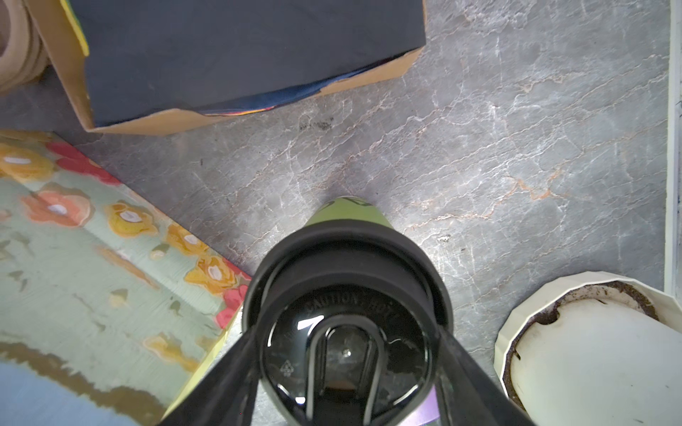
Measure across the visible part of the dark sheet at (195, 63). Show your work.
Physical size: about 16.8 cm
Opposite edges: (86, 63), (374, 63)
Apparent size = 374 - 86 = 288 px
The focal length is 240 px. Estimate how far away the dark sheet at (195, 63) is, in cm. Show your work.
Distance from the camera = focal length * physical size / apparent size = 240 * 16.8 / 288 = 14.0 cm
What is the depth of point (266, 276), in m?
0.093
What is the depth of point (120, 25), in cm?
13.7
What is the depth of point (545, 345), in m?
0.207
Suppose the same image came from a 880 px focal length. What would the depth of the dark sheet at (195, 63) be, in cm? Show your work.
Distance from the camera = focal length * physical size / apparent size = 880 * 16.8 / 288 = 51.3 cm
